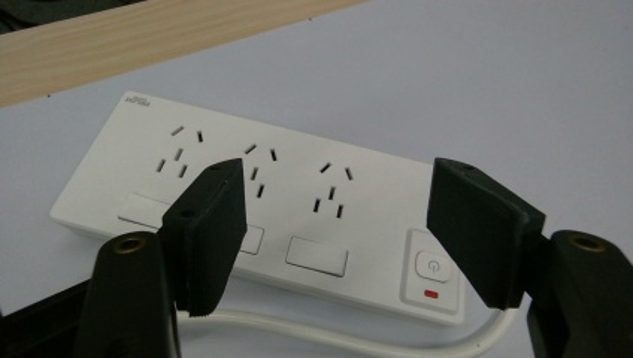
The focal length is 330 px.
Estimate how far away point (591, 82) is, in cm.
26.1
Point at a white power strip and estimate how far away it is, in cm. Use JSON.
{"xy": [339, 243], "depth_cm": 16.6}
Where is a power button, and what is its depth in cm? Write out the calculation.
Pixel: (433, 266)
Opposite edges: (415, 262), (451, 271)
Size in pixels = sqrt((451 - 415)^2 + (271 - 262)^2) = 37 px
Actual size ≈ 1.9 cm
Distance from the camera = focal length * actual size / size in pixels = 330 * 1.9 / 37 = 16.9 cm
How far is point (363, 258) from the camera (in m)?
0.164
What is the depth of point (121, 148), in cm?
17.9
